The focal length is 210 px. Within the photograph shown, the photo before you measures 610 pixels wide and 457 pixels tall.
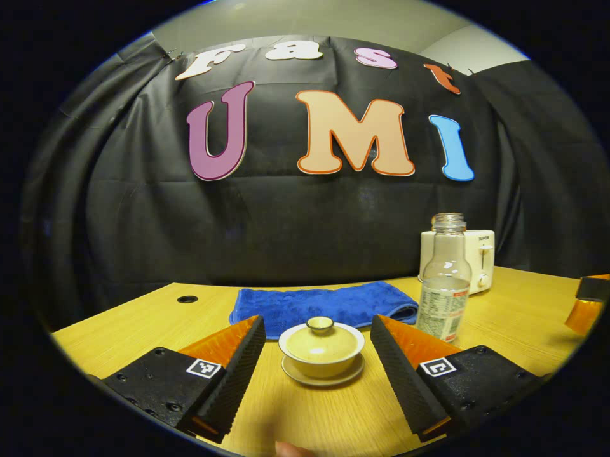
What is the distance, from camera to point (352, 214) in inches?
20.93

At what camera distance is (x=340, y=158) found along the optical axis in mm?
518

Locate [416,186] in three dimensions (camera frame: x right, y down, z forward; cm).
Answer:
(33.1, -14.7, 53.1)

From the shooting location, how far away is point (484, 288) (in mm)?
308

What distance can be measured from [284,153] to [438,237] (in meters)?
0.450

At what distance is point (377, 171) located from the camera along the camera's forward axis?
52.4cm

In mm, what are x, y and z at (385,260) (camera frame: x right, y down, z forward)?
(230, 104, 544)

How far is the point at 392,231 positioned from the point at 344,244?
0.146 metres

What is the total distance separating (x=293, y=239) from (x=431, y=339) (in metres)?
0.465

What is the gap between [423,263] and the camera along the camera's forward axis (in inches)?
19.24

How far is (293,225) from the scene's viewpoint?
1.745 feet

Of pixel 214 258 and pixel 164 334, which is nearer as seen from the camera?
pixel 164 334

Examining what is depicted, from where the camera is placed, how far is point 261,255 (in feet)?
1.775

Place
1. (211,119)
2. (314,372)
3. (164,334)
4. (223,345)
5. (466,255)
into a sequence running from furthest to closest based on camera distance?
(211,119) → (466,255) → (164,334) → (314,372) → (223,345)

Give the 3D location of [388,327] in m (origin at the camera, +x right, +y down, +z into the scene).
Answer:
(0.055, 0.076, 0.113)

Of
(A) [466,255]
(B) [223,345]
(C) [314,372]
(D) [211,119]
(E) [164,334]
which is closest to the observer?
(B) [223,345]

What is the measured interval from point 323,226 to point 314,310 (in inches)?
10.96

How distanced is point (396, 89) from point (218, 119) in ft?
2.065

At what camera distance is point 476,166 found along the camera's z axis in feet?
1.741

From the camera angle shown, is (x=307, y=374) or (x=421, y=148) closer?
(x=307, y=374)

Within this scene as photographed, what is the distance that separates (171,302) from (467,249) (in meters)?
0.677

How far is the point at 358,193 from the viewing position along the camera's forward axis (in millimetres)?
528

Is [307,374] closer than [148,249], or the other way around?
[307,374]
